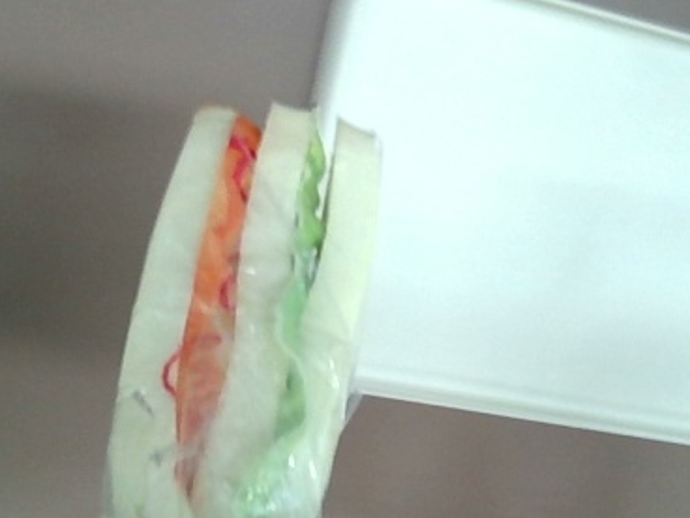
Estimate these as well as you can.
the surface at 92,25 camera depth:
404 mm
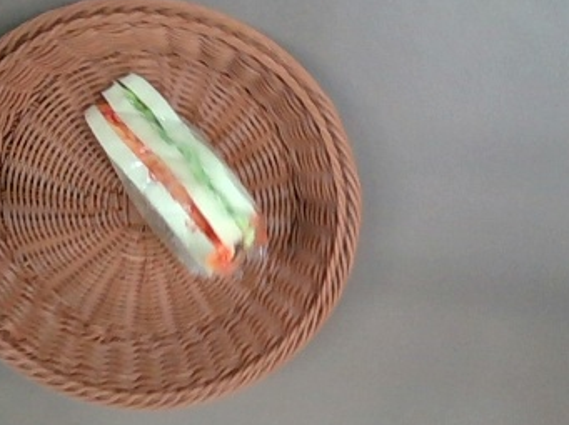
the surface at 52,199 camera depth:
455 mm
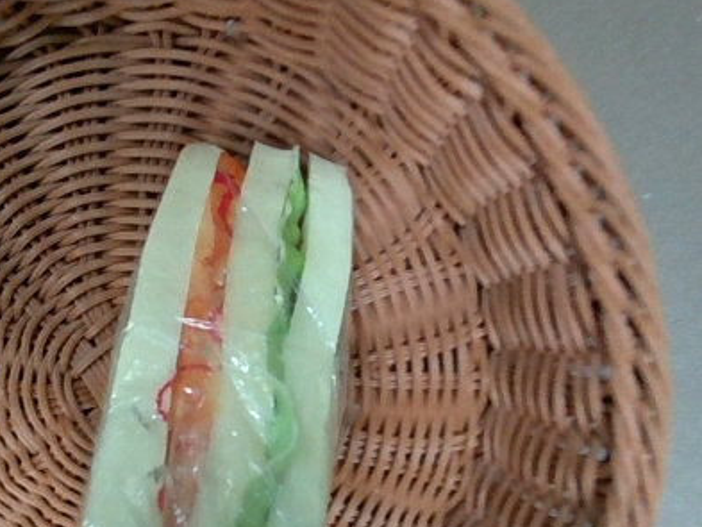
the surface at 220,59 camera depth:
213 mm
